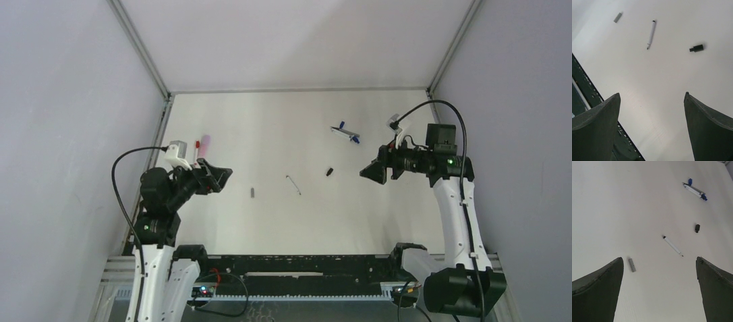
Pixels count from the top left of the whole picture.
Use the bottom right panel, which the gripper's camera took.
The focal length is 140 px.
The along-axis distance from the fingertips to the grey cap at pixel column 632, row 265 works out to 10.7 cm.
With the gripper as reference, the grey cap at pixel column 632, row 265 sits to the left.
